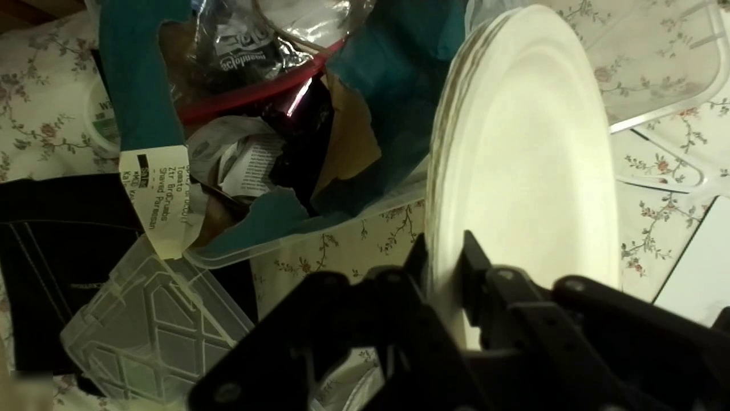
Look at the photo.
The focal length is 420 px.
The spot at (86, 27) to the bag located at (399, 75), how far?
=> 24.0 inches
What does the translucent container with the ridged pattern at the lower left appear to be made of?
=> Clear plastic
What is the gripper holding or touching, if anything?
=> The gripper is holding a stack of white oval plates.
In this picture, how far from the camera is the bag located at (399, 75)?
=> 13.3 inches
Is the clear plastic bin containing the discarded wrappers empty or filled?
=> The bin is filled with assorted wrappers and scraps.
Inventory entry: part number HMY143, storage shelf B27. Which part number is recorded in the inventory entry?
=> The recorded part number is HMY143.
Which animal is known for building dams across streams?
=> The beaver is known for building dams across streams.
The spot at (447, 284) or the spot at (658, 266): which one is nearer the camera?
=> the spot at (447, 284)
